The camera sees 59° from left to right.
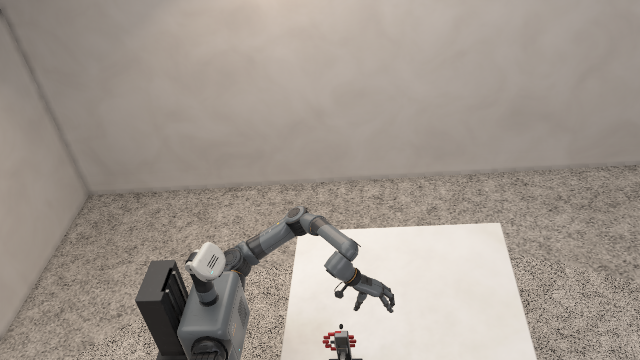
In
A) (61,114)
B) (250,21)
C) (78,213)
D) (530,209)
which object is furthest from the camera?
(78,213)

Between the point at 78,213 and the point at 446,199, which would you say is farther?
the point at 78,213

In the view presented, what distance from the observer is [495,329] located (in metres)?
2.182

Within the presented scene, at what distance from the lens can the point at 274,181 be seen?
169.92 inches

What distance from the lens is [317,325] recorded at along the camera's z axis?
90.54 inches

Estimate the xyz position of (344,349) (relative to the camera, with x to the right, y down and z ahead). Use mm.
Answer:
(88, 608, 2051)

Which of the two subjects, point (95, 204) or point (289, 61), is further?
point (95, 204)

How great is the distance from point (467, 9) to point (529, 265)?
5.147 ft

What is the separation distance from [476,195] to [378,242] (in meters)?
1.567

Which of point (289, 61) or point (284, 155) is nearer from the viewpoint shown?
point (289, 61)

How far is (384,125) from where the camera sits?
155.34 inches

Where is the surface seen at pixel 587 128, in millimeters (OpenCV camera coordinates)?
(1803, -347, 3853)

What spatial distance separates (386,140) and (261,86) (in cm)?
94.8

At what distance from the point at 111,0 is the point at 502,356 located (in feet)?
9.803

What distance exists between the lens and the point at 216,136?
13.441 ft

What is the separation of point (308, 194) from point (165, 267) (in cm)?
229.0

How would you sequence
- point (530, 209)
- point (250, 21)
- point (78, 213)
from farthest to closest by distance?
point (78, 213) > point (530, 209) > point (250, 21)

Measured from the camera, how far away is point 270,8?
3.485 metres

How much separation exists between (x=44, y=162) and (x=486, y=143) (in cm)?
307.7

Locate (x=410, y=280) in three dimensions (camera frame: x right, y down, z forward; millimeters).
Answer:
(384, 427, 2427)

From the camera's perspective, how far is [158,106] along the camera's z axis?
397.3cm

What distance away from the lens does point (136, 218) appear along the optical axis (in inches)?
166.00

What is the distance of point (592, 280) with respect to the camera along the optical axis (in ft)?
10.688
